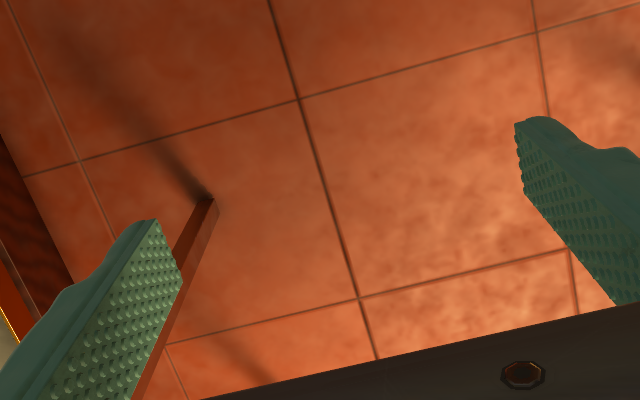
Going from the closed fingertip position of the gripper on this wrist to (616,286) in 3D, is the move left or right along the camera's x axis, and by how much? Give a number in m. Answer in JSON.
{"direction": "right", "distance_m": 0.054}

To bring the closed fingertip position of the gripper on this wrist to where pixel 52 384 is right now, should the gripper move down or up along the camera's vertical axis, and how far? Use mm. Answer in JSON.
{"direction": "down", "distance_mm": 34}

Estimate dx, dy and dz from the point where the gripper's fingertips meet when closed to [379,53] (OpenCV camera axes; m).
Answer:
(0.082, -0.217, 0.699)

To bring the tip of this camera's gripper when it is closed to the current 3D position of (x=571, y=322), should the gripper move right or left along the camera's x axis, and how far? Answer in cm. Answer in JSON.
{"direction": "right", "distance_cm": 2.4}

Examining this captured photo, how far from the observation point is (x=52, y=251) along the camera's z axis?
0.992m

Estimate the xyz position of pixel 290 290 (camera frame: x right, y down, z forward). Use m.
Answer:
(-0.051, 0.155, 1.034)

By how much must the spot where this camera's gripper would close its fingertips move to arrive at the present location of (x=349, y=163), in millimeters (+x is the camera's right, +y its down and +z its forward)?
(41, -59, 762)

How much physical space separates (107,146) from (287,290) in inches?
14.85

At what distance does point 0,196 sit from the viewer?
896 mm

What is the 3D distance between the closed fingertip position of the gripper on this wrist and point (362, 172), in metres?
0.771

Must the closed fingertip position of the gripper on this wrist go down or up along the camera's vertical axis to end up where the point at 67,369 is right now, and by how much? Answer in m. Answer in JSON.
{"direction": "down", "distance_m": 0.032}

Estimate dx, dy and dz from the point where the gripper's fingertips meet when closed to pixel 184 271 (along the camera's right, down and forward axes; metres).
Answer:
(-0.176, 0.088, 0.572)

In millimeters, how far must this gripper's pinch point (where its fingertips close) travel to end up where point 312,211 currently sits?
794

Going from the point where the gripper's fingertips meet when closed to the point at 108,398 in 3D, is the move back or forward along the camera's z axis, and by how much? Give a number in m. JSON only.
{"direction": "back", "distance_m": 0.052}

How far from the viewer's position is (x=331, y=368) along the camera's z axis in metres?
1.094

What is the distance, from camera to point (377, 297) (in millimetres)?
1038

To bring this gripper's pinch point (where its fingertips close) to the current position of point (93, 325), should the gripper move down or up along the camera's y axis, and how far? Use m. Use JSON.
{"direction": "down", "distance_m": 0.026}

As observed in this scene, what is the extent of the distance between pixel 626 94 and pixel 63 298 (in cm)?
93.6

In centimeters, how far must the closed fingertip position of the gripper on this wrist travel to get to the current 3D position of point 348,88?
73.9

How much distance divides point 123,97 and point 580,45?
2.237 ft
